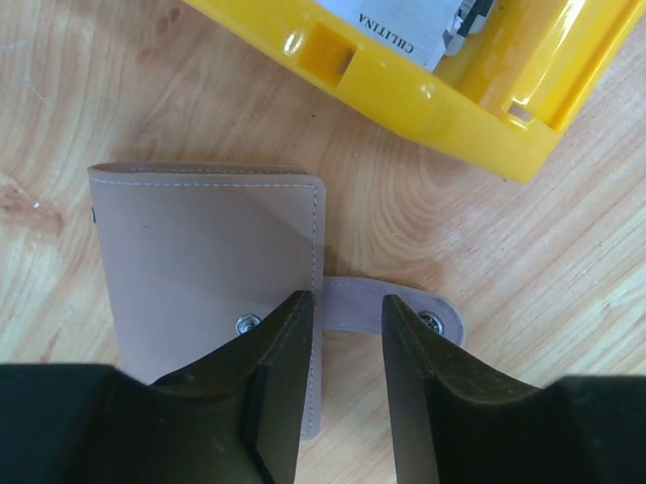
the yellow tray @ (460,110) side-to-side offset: 2 centimetres to the right
